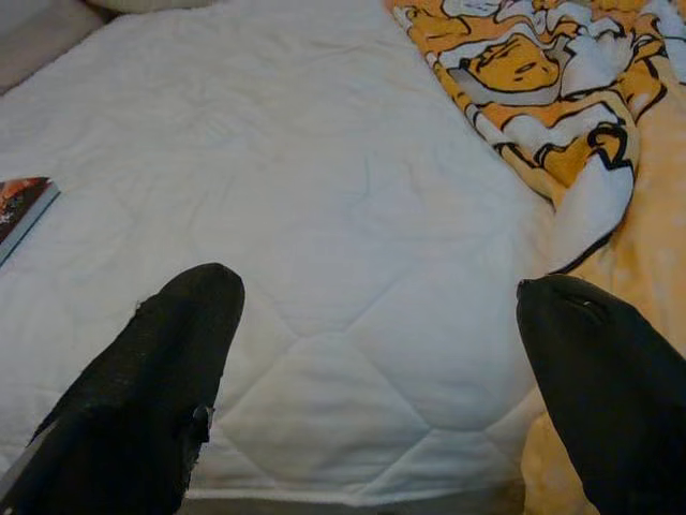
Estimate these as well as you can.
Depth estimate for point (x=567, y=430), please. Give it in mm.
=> 78 millimetres
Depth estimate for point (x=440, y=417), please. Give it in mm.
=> 305 millimetres
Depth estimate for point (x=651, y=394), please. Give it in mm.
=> 63 millimetres
